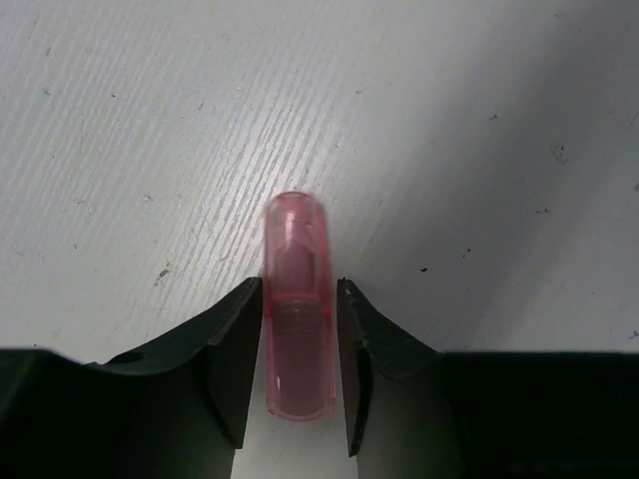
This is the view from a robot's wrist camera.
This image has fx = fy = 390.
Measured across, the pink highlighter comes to 2.6 centimetres.
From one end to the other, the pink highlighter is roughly 8.7 centimetres.
